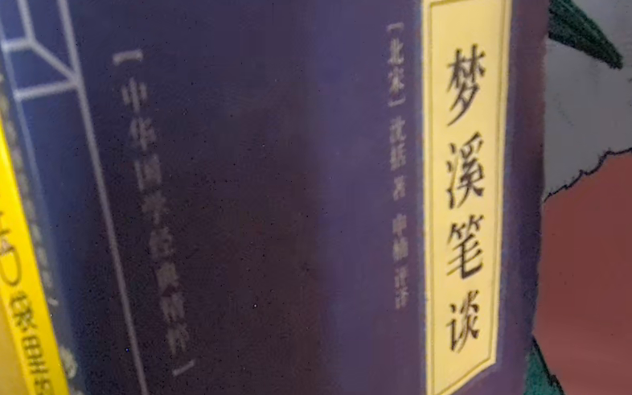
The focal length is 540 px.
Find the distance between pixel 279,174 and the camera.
4.0 inches.
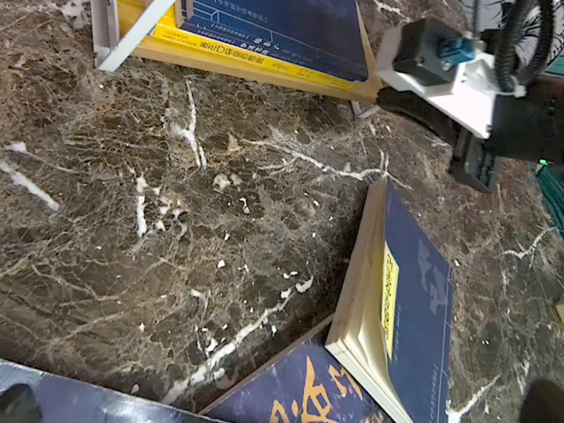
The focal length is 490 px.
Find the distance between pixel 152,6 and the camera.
11.1 inches.
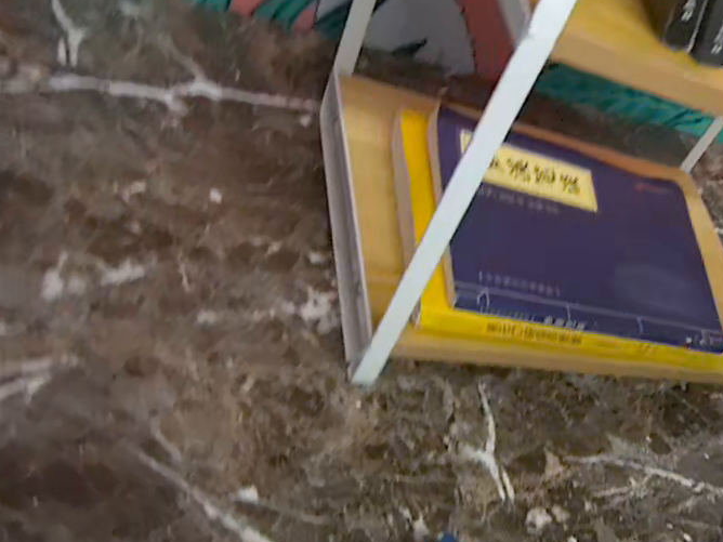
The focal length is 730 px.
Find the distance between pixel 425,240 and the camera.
12.8 inches.
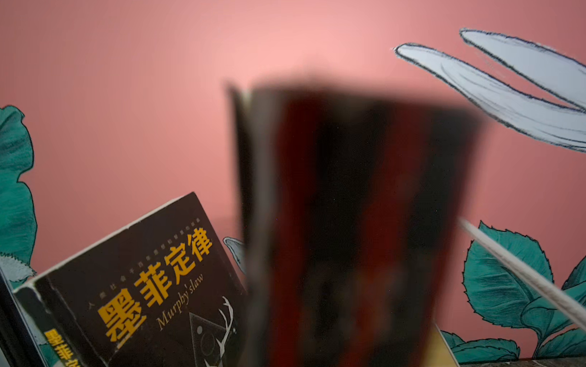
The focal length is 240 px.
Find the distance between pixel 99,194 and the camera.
17.1 inches.
